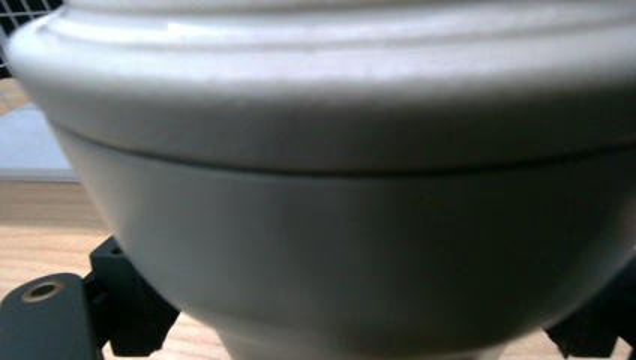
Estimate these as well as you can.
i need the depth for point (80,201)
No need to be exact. I'd say 26 cm.
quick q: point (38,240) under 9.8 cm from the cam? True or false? false
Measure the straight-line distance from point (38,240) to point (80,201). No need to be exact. 4 cm
